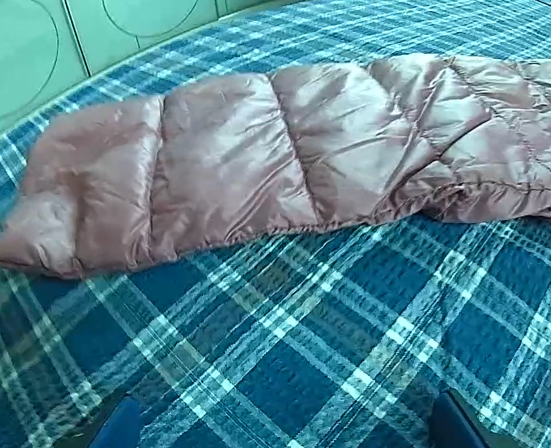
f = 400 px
Q: Give an estimate of the distance between the spot at pixel (278, 365) and the spot at pixel (287, 410). Use centimetres. Roughly is fine. Write numbers in words.
A: two centimetres
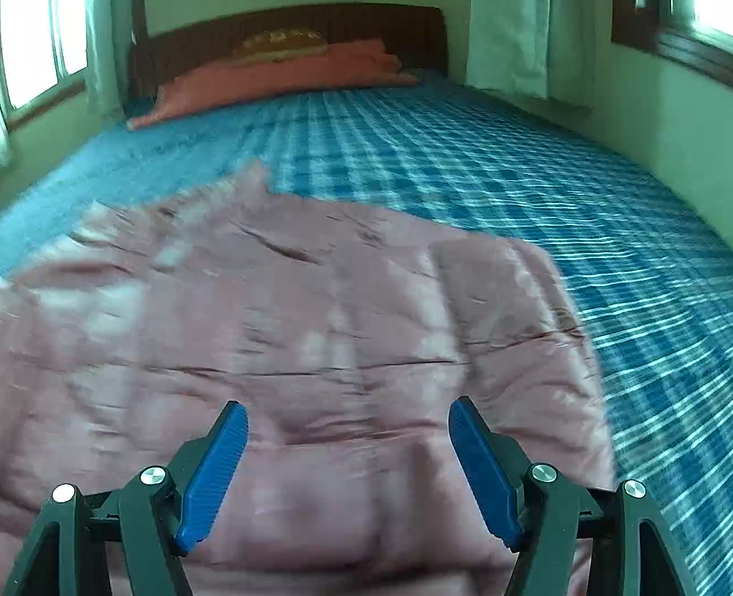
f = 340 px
Q: Give an estimate of the distance between the spot at pixel (352, 224) and the spot at pixel (539, 77). Use centimetres. Roughly is fine. Write numbers in words.
A: fifty-nine centimetres
